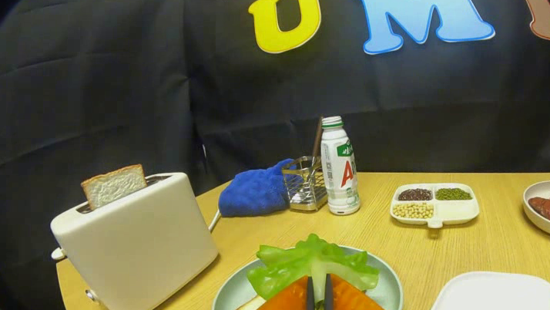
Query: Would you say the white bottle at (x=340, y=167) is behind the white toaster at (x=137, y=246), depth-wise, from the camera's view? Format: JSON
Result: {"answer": true}
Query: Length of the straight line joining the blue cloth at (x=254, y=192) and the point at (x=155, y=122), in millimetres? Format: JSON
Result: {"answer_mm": 782}
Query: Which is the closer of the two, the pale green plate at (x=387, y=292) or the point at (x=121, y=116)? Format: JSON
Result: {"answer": "pale green plate at (x=387, y=292)"}
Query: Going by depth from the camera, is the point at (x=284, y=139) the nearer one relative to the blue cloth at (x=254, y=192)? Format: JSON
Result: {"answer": false}
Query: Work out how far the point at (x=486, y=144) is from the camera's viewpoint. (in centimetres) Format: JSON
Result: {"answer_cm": 46.0}
